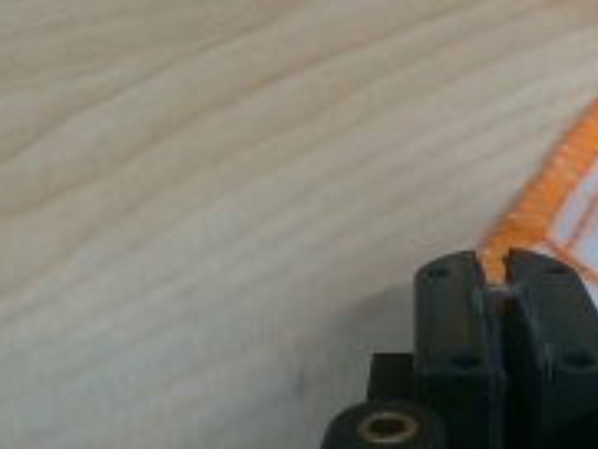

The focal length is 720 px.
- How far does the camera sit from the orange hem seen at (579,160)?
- I'd say 0.126 metres.
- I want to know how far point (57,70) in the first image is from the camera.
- 0.145 metres.
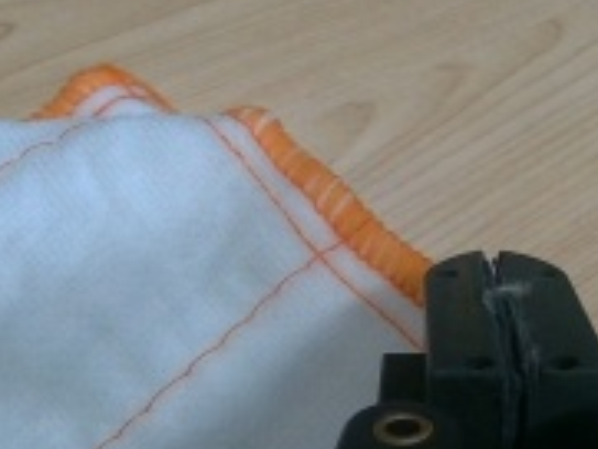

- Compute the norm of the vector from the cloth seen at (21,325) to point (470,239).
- About 0.105 metres.
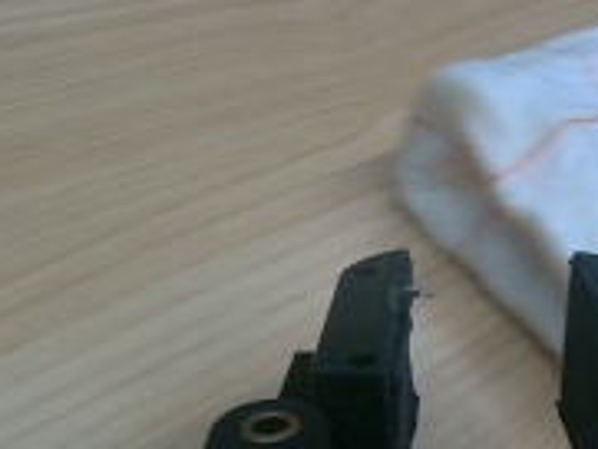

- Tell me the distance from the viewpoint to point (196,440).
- Roughly 0.138 metres from the viewpoint.
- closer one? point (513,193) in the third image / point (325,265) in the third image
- Point (513,193) in the third image is closer.
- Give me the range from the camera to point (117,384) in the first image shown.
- Maybe 0.113 metres.
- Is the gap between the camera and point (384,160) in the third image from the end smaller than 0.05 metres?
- No
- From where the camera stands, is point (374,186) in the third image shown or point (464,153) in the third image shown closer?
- Pretty sure it's point (464,153) in the third image shown.
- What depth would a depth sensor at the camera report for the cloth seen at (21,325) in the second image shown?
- About 0.155 metres.
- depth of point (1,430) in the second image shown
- That's 0.143 metres.
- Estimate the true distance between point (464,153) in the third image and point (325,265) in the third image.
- Approximately 0.041 metres.
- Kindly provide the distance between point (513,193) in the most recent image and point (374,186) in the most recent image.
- I'd say 0.047 metres.
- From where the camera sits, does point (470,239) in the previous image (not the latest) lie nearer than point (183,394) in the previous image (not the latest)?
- No
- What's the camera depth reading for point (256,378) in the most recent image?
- It's about 0.147 metres away.
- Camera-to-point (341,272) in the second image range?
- Looks like 0.171 metres.
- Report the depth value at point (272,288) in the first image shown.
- 0.119 metres, roughly.
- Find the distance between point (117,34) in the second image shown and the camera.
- 0.204 metres from the camera.
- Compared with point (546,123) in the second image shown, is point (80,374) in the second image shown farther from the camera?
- No
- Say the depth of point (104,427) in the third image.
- Its depth is about 0.139 metres.
